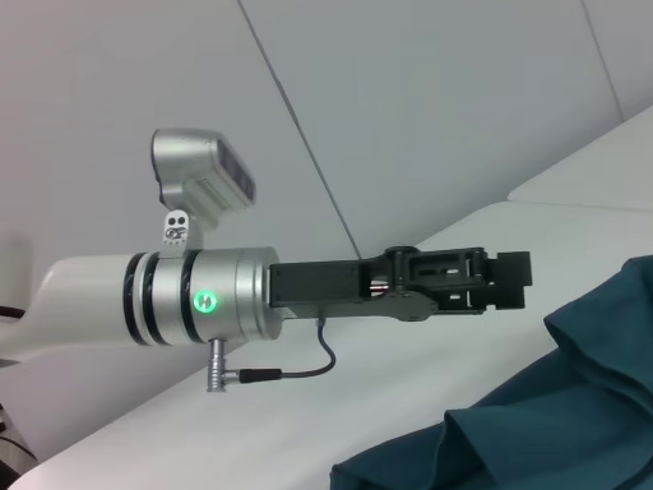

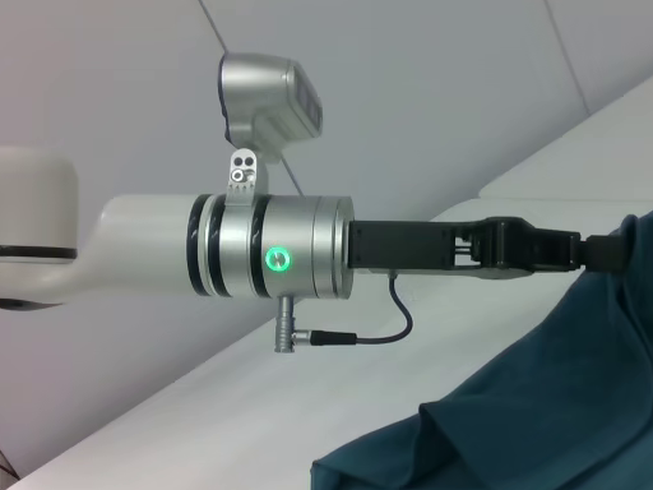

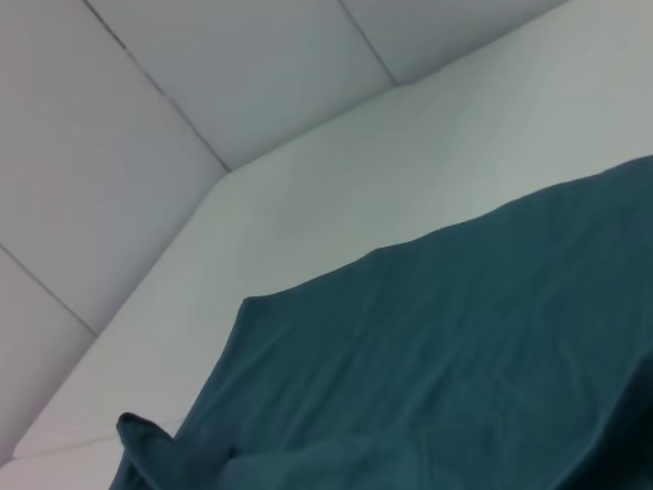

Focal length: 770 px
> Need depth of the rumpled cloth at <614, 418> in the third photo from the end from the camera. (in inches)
around 15.8 in
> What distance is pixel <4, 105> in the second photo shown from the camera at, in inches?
around 30.4 in
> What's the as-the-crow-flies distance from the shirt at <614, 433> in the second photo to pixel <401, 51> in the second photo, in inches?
around 24.0 in
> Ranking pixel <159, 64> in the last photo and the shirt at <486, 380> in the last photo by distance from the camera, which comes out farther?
pixel <159, 64> in the last photo
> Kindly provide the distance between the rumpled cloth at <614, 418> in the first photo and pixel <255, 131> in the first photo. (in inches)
around 21.4 in
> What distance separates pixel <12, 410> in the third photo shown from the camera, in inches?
around 40.6 in
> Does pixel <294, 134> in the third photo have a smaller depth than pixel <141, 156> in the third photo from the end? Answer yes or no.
no
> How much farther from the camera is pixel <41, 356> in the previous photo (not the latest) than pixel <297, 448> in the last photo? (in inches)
9.3 in
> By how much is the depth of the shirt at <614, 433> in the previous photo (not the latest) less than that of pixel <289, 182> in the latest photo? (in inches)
27.8 in
